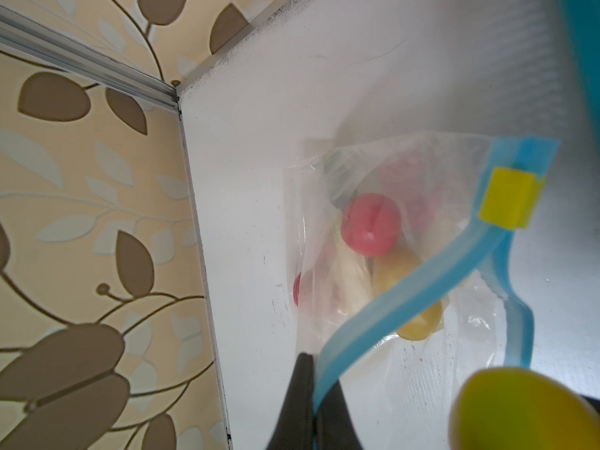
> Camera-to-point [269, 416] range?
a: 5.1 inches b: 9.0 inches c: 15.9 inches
c
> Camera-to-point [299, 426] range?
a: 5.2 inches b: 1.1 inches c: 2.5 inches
c
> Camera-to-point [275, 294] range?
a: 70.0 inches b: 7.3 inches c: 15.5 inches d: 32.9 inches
c
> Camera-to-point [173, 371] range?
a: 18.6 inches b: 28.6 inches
a
